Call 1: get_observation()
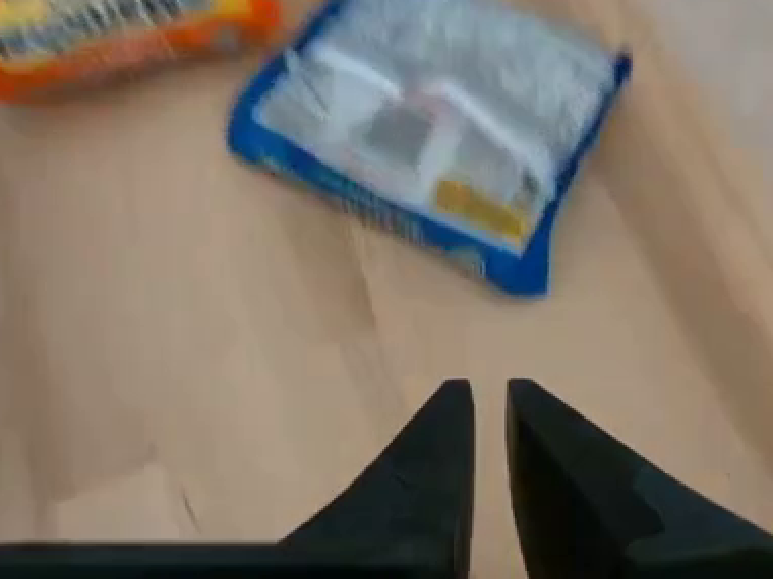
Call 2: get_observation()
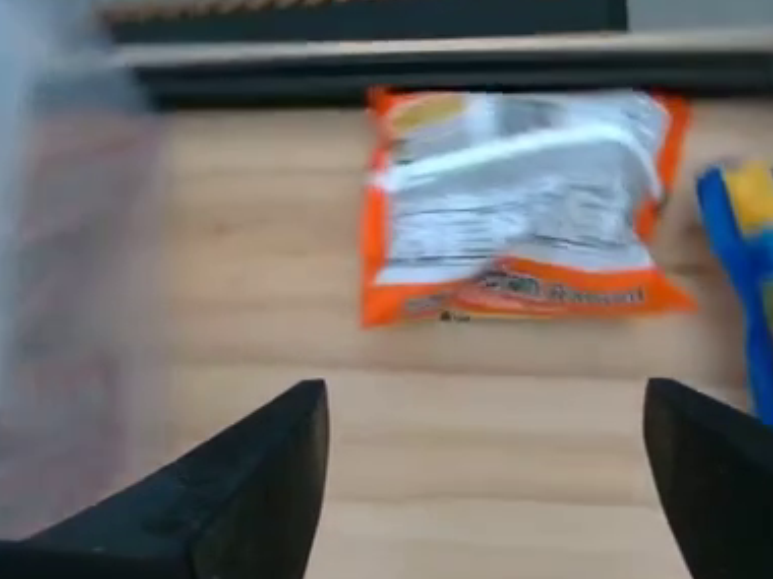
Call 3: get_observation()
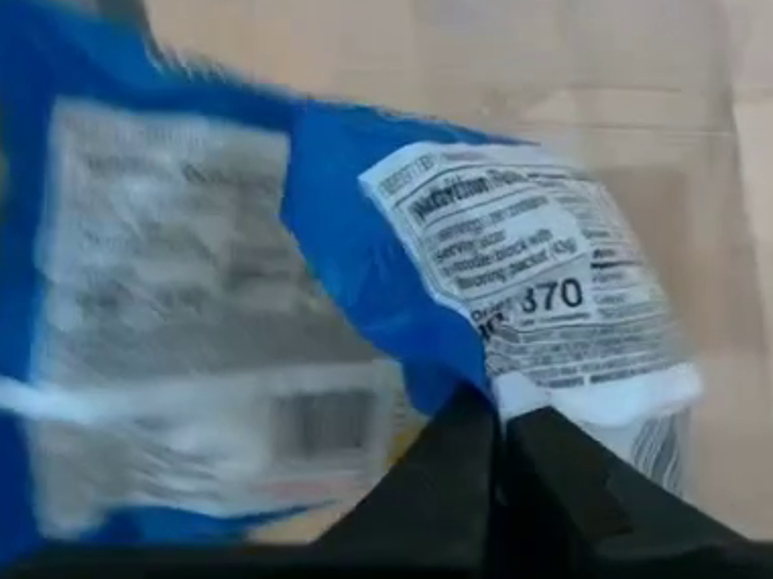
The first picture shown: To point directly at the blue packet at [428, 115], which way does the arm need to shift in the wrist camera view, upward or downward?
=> Up
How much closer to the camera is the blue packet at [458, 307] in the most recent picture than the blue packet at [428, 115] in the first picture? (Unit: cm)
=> 15.8 cm
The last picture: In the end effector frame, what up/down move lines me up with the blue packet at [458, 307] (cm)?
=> 1.7 cm up
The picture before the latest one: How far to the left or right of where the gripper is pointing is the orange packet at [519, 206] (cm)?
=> 2.6 cm to the right
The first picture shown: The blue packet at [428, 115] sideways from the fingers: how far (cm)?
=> 1.2 cm to the left
